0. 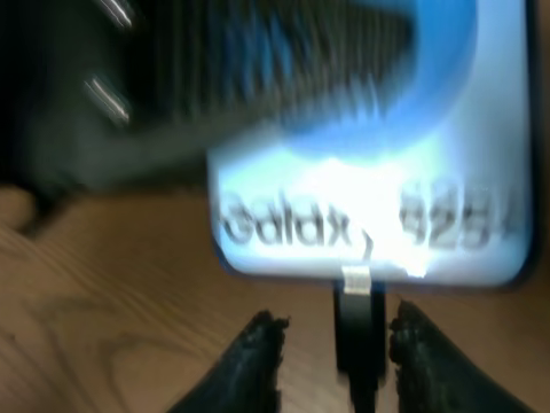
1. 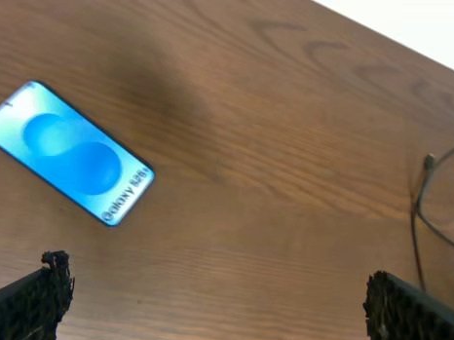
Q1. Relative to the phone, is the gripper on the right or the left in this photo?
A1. right

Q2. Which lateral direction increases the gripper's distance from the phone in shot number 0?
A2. left

